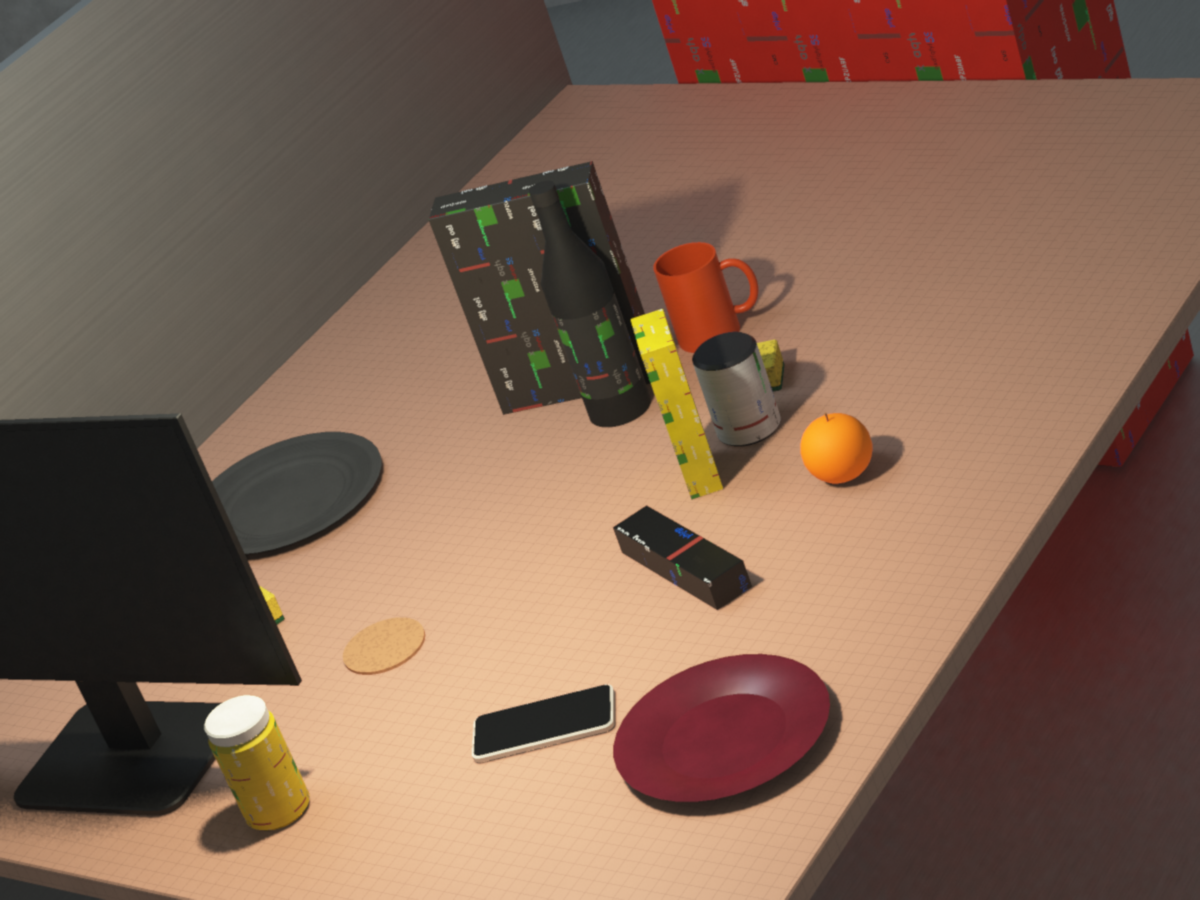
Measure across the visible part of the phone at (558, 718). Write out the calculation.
Physical size ≈ 14.7 cm
Edges: (473, 740), (614, 705)
Size in the image = √((614 − 473)² + (740 − 705)²) = 145 px
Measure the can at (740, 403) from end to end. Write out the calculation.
Physical size ≈ 12.6 cm
Edges: (718, 335), (754, 443)
Size in the image = √((754 − 718)² + (443 − 335)²) = 114 px
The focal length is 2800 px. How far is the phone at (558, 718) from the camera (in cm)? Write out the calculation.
Distance from the camera = focal length × physical size / size in the image = 2800 × 14.7 / 145 = 283.9 cm
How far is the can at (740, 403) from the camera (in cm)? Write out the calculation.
Distance from the camera = focal length × physical size / size in the image = 2800 × 12.6 / 114 = 309.5 cm
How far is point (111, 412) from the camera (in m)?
3.38
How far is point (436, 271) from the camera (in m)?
3.71
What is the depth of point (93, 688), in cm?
293.5
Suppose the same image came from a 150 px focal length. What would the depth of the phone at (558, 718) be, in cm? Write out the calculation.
Distance from the camera = focal length × physical size / size in the image = 150 × 14.7 / 145 = 15.2 cm
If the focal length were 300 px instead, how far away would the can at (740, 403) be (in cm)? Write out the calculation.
Distance from the camera = focal length × physical size / size in the image = 300 × 12.6 / 114 = 33.2 cm
